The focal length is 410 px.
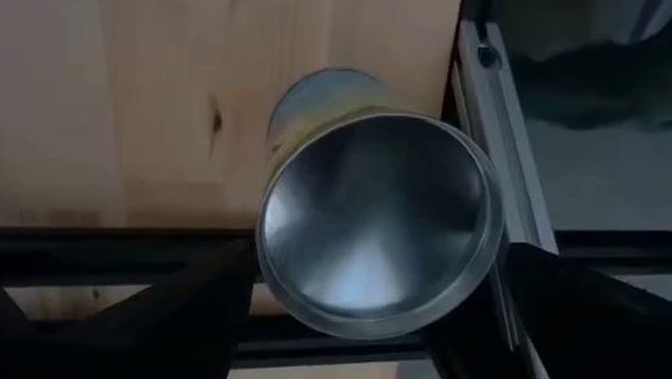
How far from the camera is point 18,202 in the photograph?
0.19 m

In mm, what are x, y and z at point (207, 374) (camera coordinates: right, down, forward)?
(-25, 37, 81)

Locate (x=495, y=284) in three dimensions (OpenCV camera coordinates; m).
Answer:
(0.059, 0.035, 0.146)

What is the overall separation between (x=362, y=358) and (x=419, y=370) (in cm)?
5.2

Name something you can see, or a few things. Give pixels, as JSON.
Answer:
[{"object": "can", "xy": [379, 218]}]

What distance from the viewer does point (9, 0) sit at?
16.0cm

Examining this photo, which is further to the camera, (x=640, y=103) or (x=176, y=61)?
(x=640, y=103)

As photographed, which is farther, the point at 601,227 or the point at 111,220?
the point at 601,227

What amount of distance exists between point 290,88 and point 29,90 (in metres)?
0.11

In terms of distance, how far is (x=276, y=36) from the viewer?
0.595ft

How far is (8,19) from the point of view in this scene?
0.534 feet

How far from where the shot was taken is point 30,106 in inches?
6.93

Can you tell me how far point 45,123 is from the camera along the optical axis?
179mm

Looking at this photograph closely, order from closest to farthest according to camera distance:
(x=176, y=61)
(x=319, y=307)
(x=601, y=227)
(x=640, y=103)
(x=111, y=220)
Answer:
1. (x=319, y=307)
2. (x=176, y=61)
3. (x=111, y=220)
4. (x=640, y=103)
5. (x=601, y=227)

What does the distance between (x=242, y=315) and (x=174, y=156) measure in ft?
0.39

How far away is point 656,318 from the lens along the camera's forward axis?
0.06m

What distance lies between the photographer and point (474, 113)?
170 millimetres

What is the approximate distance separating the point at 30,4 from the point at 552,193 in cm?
27.2
